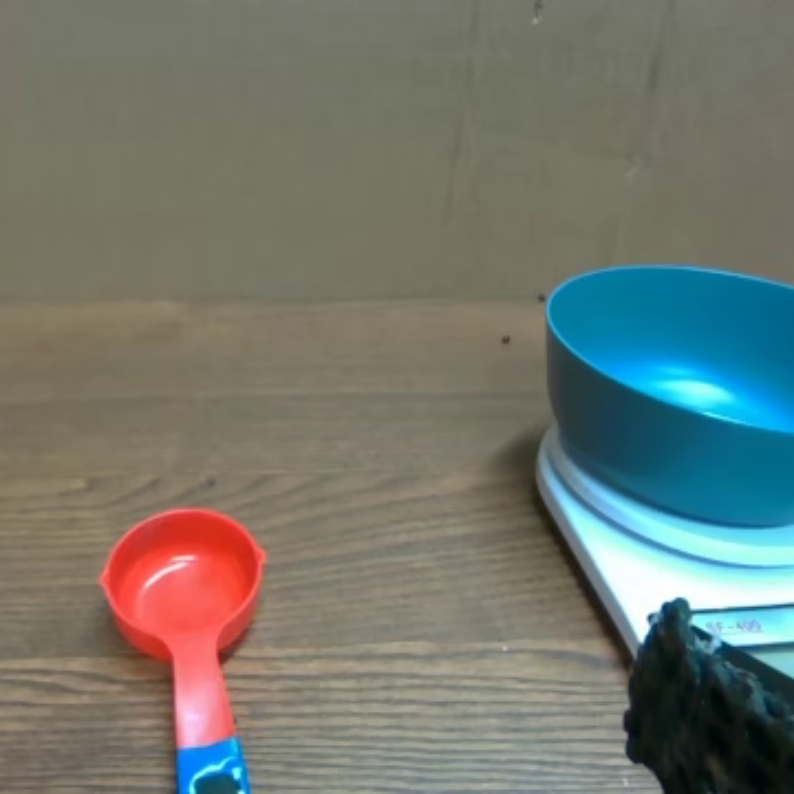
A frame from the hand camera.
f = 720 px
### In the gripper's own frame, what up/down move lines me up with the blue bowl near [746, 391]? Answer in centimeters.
The up/down move of the end effector in its own frame that lines it up with the blue bowl near [746, 391] is 9.5 centimeters down.

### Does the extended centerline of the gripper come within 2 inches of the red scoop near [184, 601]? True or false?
False.

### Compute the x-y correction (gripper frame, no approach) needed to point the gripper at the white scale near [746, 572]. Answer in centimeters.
You'd move 18.9 centimeters to the right and 12.9 centimeters down.

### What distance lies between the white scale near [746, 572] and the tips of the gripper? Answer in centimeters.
approx 28.6 centimeters

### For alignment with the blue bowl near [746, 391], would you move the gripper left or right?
Should be right.

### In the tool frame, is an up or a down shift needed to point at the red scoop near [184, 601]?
To aim directly at the red scoop near [184, 601], the end effector must shift, in its own frame, down.

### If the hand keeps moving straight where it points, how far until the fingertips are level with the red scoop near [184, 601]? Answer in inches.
About 6.5 inches, forward only.

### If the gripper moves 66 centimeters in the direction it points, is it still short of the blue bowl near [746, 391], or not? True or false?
False.

